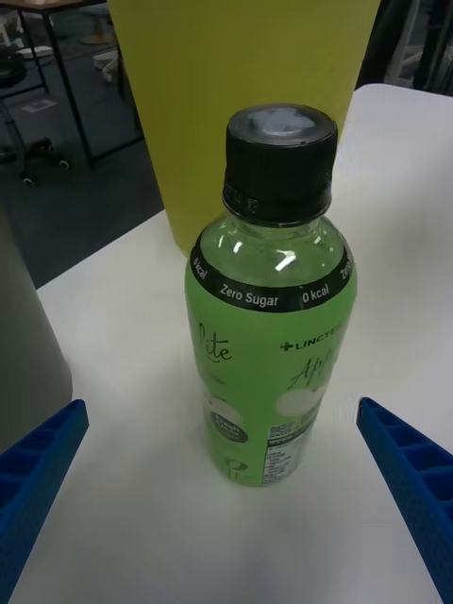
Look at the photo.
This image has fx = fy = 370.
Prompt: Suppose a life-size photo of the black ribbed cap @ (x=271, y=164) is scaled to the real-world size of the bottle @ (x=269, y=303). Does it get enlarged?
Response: yes

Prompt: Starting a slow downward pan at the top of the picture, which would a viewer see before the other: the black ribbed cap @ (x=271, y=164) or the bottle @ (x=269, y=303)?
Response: the black ribbed cap

